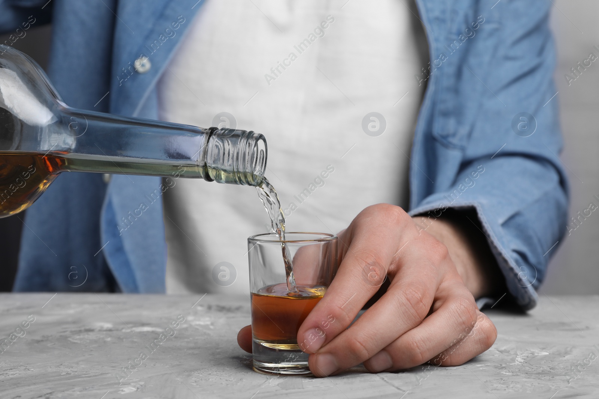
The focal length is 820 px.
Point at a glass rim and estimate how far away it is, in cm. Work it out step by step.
Pixel: (276, 240)
Opposite edges: (247, 239), (336, 236)
Size in the image = √((336 − 247)² + (239 − 236)²) = 89 px
True size ≈ 4.6 cm
Depth = focal length × true size ÷ size in the image = 820 × 4.6 ÷ 89 = 42.4 cm
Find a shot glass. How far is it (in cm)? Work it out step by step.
Pixel: (284, 302)
Opposite edges: (270, 373), (299, 233)
Size in the image = √((299 − 270)² + (373 − 233)²) = 143 px
True size ≈ 7.3 cm
Depth = focal length × true size ÷ size in the image = 820 × 7.3 ÷ 143 = 41.9 cm
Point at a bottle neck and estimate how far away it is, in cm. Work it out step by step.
Pixel: (154, 148)
Opposite edges: (32, 137), (265, 161)
Size in the image = √((265 − 32)² + (161 − 137)²) = 234 px
True size ≈ 11.9 cm
Depth = focal length × true size ÷ size in the image = 820 × 11.9 ÷ 234 = 41.7 cm
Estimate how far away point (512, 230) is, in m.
0.611
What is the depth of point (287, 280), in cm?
41.8
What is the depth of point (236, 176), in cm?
41.5
